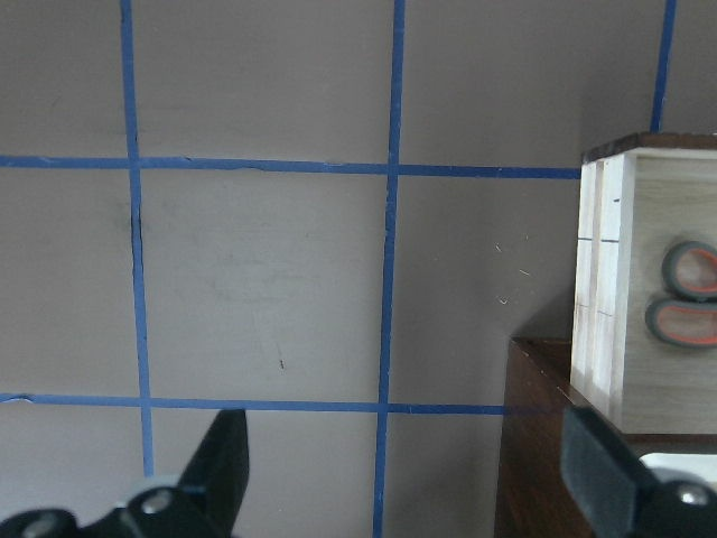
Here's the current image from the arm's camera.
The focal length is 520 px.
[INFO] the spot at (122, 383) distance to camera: 520 mm
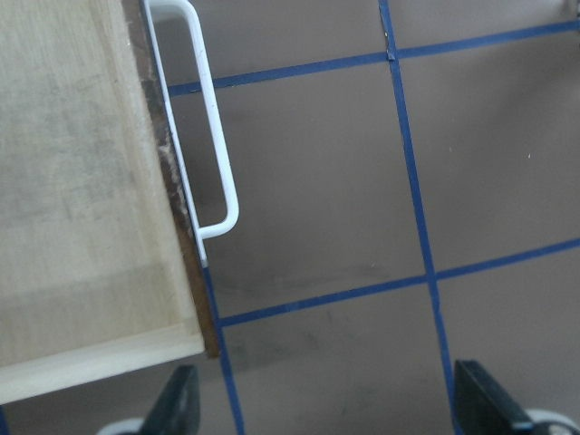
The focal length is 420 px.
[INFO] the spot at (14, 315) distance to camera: 292 mm
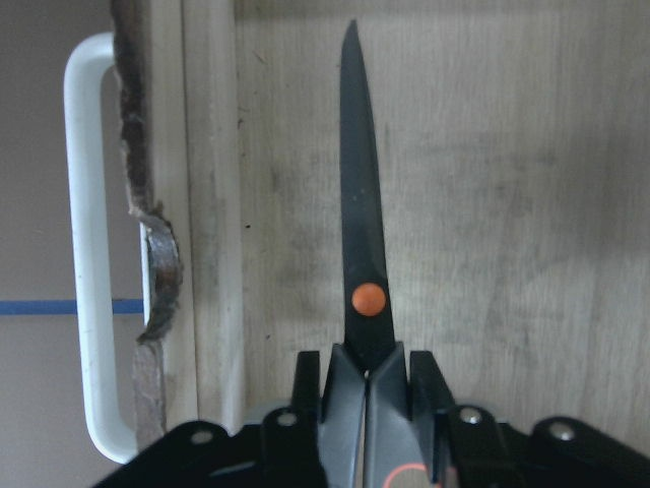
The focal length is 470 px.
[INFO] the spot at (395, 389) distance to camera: 144 mm
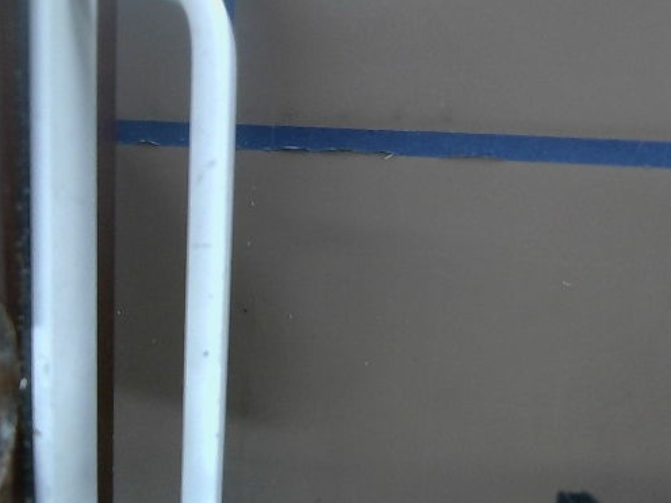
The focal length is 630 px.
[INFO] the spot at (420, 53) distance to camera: 253 mm
